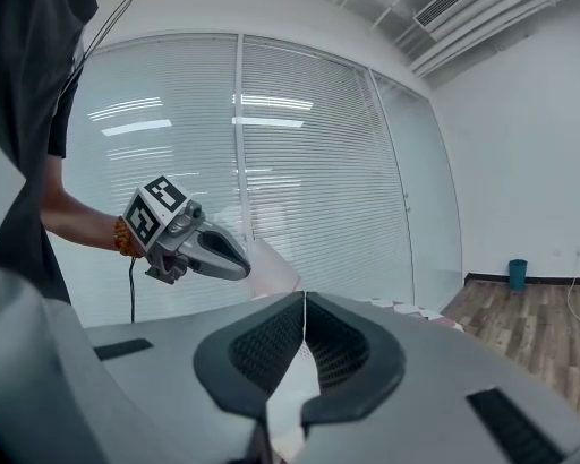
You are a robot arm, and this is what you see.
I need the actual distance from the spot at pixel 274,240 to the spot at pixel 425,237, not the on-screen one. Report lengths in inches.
48 in
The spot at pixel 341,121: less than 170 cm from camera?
Yes.
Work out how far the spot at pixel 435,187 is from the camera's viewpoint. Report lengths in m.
The camera is 1.24 m from the spot at pixel 435,187.
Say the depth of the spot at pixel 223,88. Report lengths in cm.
Looks like 70 cm.
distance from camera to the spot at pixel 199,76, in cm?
It's about 65 cm away.
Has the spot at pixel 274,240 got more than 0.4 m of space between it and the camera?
Yes.
